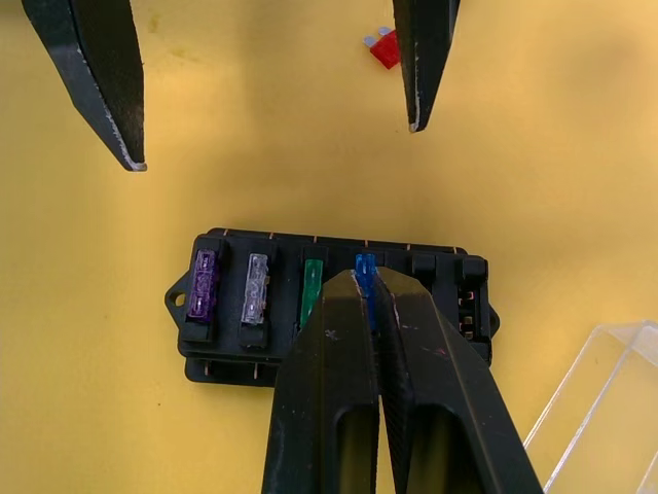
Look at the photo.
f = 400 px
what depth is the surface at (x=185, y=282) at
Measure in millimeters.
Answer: Around 135 millimeters.
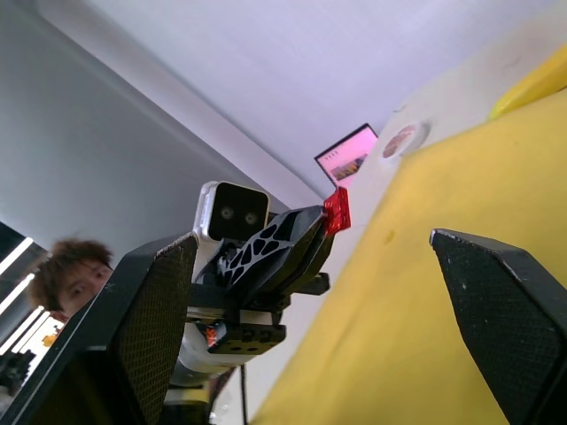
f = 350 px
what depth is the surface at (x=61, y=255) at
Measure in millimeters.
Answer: Around 864 millimeters.
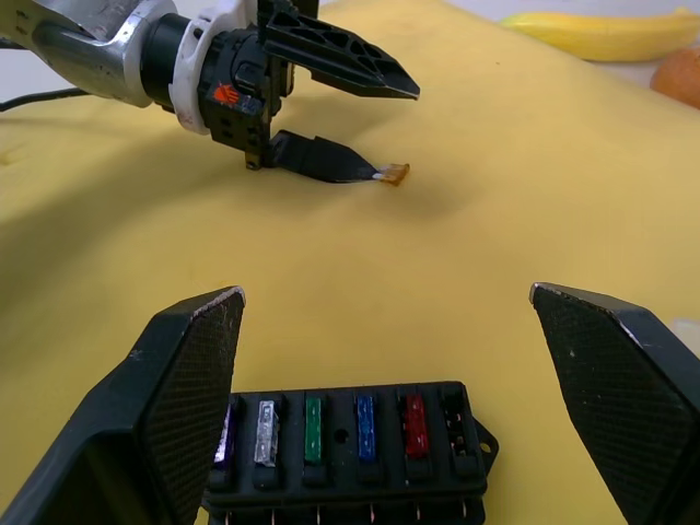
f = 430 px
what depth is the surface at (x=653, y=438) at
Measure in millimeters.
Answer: Around 63 millimeters.
